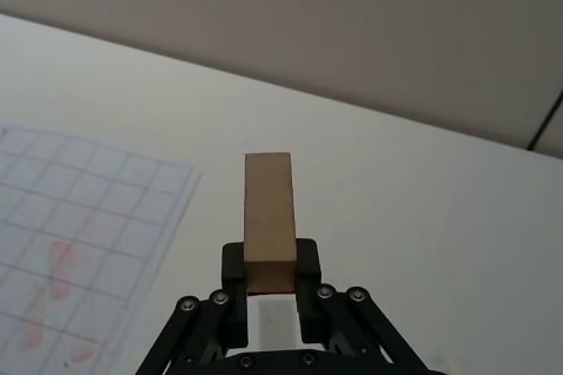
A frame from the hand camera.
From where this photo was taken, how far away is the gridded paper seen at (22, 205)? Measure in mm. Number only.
318
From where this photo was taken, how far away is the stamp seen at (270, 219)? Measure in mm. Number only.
162
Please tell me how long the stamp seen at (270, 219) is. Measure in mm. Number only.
50
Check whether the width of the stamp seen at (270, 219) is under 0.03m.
yes
